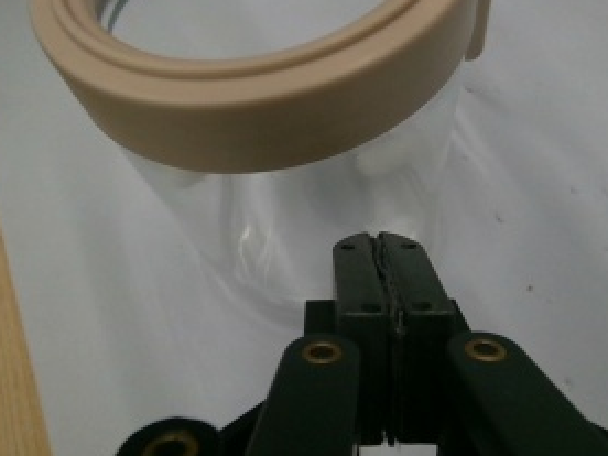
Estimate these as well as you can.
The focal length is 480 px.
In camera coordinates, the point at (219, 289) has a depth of 6 inches.
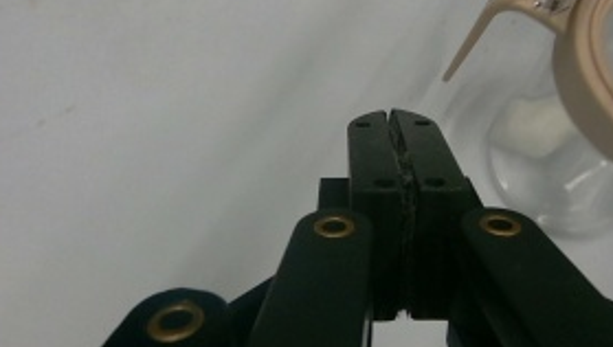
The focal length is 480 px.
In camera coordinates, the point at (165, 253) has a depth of 8 inches.
